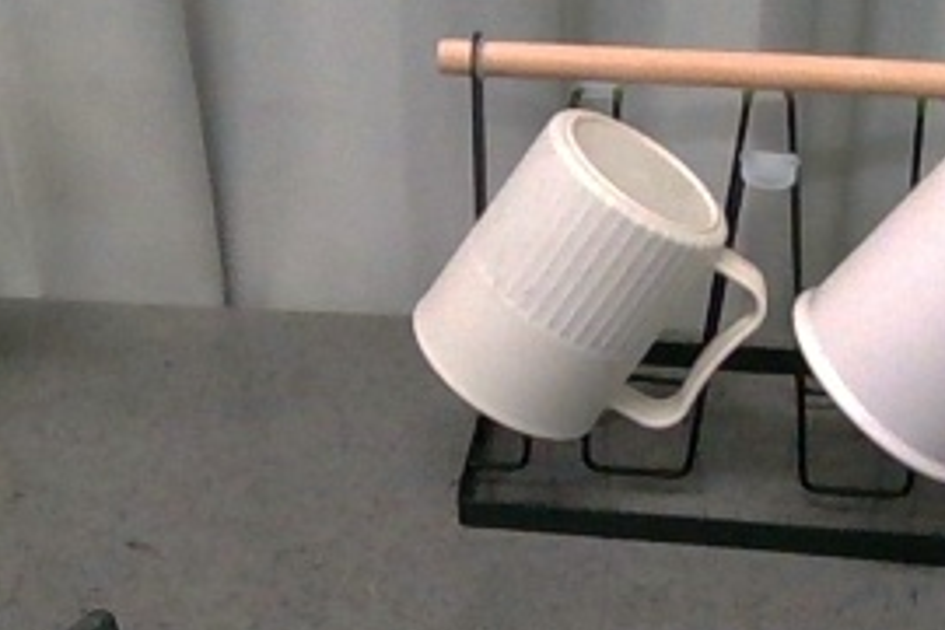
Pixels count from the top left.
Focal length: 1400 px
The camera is 352 millimetres above the table.
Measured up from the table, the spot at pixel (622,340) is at 96 millimetres.
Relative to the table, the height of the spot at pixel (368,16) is 153 millimetres.
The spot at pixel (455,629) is 0 millimetres above the table.
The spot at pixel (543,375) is 85 millimetres above the table.
